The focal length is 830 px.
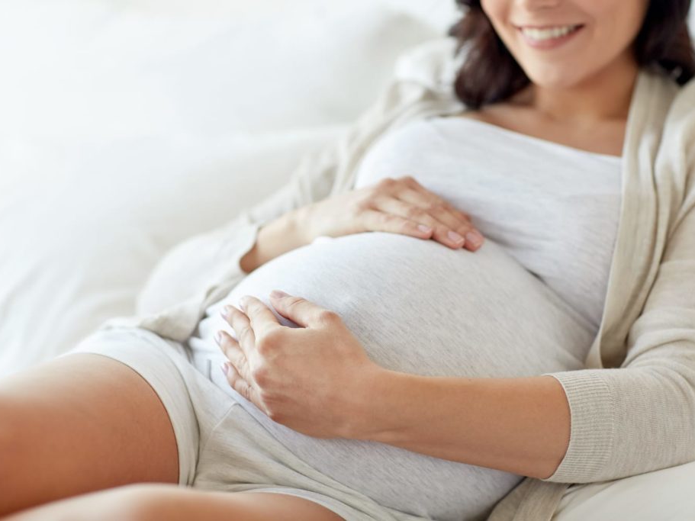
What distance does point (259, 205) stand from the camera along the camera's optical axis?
1.48 meters

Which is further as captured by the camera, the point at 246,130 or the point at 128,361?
the point at 246,130

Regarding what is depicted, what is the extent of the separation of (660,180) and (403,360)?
45cm

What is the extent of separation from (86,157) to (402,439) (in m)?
1.03

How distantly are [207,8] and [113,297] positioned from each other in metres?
1.29

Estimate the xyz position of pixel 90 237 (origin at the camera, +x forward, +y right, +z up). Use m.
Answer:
(1.49, -0.46, 0.04)

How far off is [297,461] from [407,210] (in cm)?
39

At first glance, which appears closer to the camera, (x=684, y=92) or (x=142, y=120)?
(x=684, y=92)

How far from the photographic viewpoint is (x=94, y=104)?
6.54 ft

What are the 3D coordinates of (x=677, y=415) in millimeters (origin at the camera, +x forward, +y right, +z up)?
(921, 367, -172)

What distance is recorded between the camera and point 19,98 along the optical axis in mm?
2069

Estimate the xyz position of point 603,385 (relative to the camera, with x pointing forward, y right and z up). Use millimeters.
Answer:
(920, 284, -139)

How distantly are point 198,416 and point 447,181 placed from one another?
51 cm

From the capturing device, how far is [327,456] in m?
0.92

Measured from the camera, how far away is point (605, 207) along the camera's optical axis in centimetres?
112

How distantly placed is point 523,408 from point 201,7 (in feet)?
6.27

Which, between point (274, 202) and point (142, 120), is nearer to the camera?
point (274, 202)

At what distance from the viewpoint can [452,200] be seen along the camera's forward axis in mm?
1224

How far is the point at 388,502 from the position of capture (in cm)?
93

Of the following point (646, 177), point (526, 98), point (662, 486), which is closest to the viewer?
point (662, 486)

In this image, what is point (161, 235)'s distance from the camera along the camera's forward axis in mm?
1548

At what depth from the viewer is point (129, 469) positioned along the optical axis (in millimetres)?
885

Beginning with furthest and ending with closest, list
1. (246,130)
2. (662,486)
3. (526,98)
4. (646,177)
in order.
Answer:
1. (246,130)
2. (526,98)
3. (646,177)
4. (662,486)
